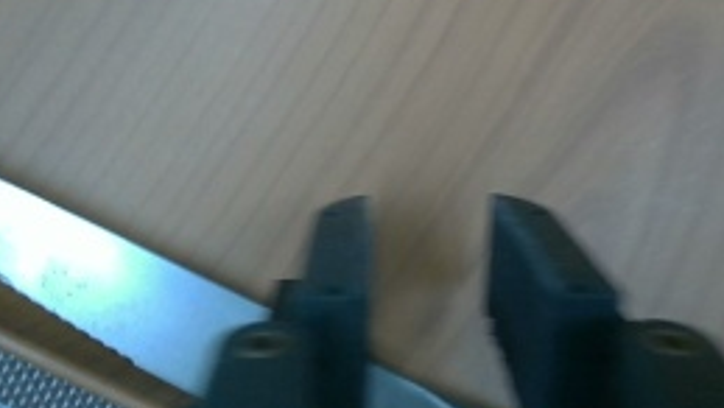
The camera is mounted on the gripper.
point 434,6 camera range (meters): 0.123
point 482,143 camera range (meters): 0.123
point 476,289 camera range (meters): 0.123
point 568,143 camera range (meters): 0.124
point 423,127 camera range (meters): 0.123
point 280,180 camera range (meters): 0.121
